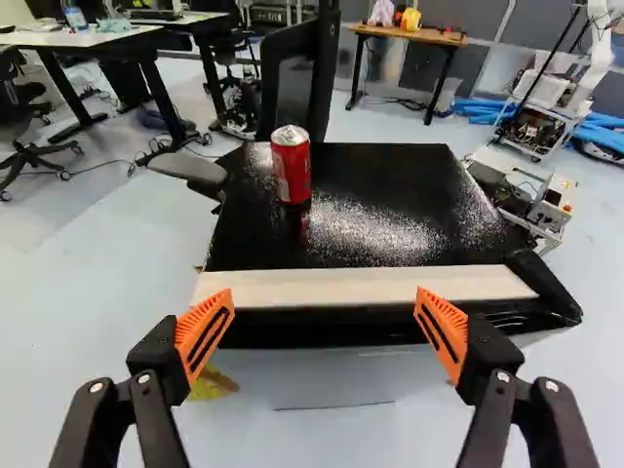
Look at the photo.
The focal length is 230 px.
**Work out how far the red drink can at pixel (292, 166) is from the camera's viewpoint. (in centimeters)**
Around 33.1 centimeters.

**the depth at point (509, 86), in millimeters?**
That's 2403 millimeters.

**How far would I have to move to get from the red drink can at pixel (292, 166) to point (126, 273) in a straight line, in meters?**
Somewhere around 1.319 meters.

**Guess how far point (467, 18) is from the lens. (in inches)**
Roughly 82.4 inches.

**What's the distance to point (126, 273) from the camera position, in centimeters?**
119.2 centimeters.

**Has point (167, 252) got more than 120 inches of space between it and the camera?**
no

